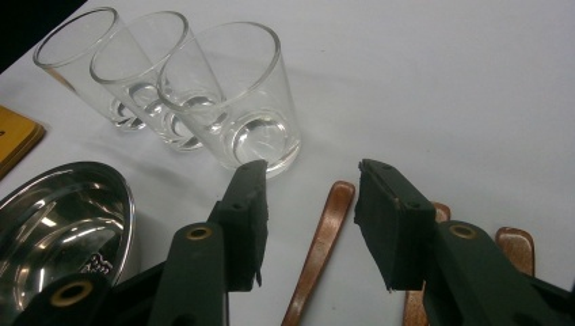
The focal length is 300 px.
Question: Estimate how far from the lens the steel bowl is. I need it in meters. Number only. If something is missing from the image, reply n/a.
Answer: 0.216

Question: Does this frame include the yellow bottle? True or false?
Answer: False.

